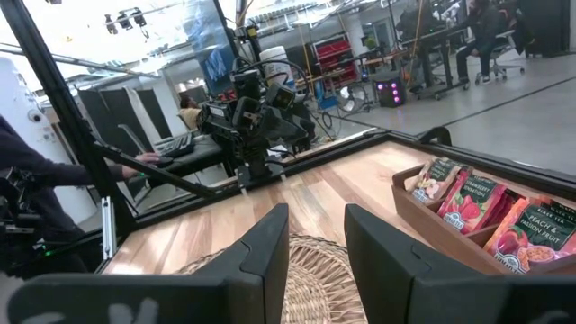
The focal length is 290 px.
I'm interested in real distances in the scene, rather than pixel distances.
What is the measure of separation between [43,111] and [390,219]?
4.88 metres

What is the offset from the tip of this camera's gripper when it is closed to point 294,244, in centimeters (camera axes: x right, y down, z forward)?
(-0.1, 10.7, 35.0)

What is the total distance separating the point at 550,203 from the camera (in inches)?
10.20

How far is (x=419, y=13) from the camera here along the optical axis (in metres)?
4.57

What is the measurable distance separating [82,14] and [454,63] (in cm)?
560.9

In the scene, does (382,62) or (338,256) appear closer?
(338,256)

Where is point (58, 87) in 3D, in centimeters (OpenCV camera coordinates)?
(-49.6, -16.5, 62.5)

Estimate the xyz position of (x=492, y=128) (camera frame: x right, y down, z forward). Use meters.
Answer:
(2.131, -0.376, 3.026)

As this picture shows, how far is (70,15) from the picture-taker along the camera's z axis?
4.10 meters

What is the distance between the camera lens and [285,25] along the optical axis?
16.192ft

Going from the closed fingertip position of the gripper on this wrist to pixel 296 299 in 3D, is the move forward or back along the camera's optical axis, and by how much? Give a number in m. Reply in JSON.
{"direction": "forward", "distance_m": 0.237}

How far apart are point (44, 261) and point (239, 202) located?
19.91 inches

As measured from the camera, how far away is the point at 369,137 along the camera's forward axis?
84.0cm

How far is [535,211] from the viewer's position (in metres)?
0.26

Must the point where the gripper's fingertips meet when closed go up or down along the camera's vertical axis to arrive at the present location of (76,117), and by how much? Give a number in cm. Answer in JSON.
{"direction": "up", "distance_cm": 12.2}

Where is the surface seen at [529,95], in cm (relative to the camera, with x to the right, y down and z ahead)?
(300.9, -85.4, 361.1)

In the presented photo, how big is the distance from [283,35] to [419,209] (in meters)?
5.10

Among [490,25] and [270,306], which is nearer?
[270,306]

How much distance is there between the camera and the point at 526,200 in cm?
27.7

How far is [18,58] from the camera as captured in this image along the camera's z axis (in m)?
3.72

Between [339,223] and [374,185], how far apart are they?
0.459 feet

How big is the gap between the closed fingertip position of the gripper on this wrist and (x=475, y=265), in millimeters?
267

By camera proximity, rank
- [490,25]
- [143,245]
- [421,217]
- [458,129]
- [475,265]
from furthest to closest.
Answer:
[490,25] > [458,129] > [143,245] > [421,217] > [475,265]

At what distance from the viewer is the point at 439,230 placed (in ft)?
1.14

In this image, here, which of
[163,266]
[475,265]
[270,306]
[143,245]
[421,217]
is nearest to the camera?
[270,306]

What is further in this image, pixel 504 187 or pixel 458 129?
pixel 458 129

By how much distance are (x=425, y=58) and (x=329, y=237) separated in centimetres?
510.3
